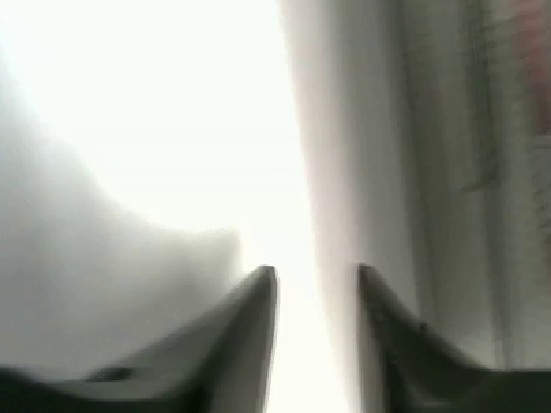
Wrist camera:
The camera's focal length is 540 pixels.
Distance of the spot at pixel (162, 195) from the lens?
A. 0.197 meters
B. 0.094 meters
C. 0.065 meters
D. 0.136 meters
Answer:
A
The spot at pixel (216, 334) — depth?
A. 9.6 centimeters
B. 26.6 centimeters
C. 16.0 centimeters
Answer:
A
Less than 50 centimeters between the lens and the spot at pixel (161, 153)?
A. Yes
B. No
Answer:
A
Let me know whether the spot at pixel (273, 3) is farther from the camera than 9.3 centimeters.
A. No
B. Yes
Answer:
B
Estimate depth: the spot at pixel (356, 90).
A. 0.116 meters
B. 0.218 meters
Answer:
B
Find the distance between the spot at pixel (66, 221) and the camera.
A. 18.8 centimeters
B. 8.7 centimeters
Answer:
A
